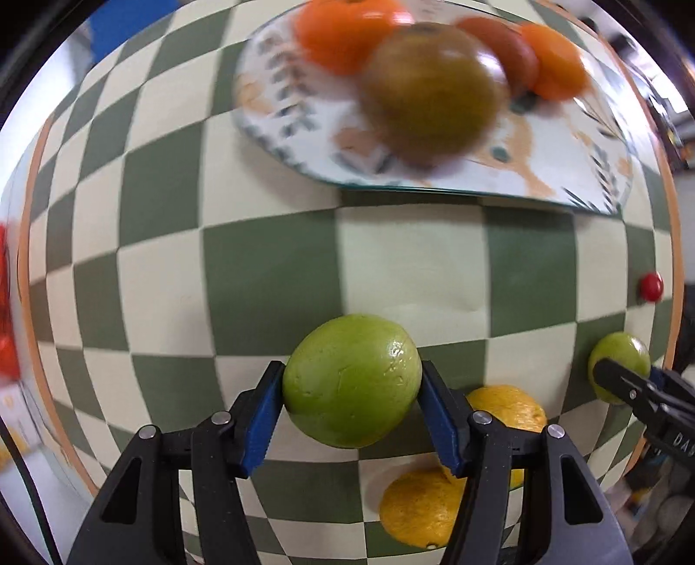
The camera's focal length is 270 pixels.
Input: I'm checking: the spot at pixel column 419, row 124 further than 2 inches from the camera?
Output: Yes
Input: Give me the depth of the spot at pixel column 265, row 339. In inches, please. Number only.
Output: 5.3
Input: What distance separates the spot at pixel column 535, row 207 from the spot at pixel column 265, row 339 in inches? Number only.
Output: 6.9
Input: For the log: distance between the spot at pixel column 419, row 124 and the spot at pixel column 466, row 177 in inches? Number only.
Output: 1.6
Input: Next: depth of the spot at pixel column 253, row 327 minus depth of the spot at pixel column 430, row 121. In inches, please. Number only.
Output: 1.8
